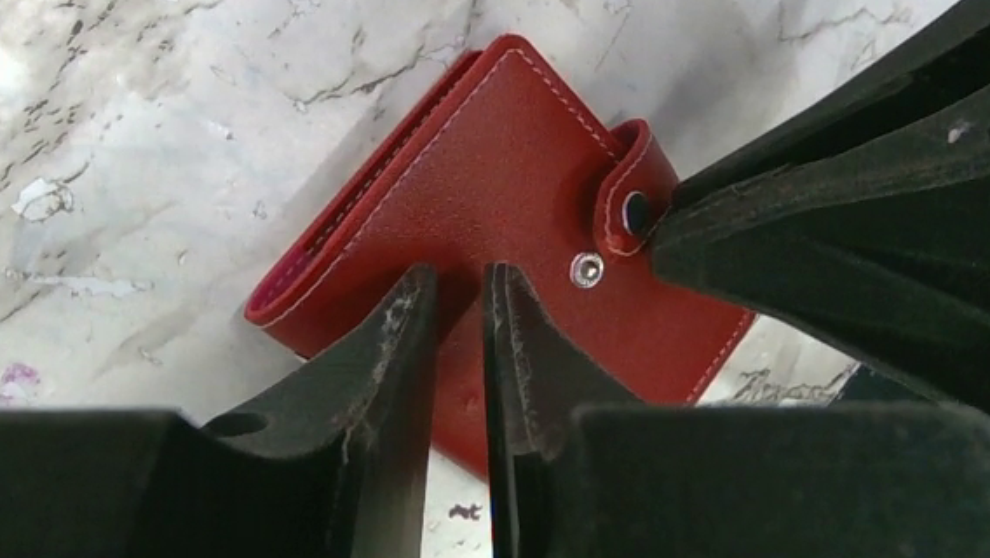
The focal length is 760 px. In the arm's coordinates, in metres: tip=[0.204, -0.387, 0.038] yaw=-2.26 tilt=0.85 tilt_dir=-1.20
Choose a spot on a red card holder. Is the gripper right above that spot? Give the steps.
Red card holder: pixel (497, 180)
Where the gripper would land: (417, 255)
Error right in the image ≈ 0.013 m
Error up in the image ≈ 0.017 m
Image right, in the arm's axes = (cos(yaw), sin(yaw)) = (cos(-2.26), sin(-2.26)) = (-0.636, -0.772)
Image up, in the arm's axes = (-sin(yaw), cos(yaw)) = (0.772, -0.636)
Move = error right * image right + error up * image up = 0.013 * (-0.636, -0.772) + 0.017 * (0.772, -0.636) = (0.005, -0.021) m
Target = tip + move = (0.204, -0.387) + (0.005, -0.021) = (0.209, -0.408) m
Length of the move = sqrt(0.005^2 + (-0.021)^2) = 0.022 m
Lined up (within 0.02 m)? 0.022 >= 0.02, so no
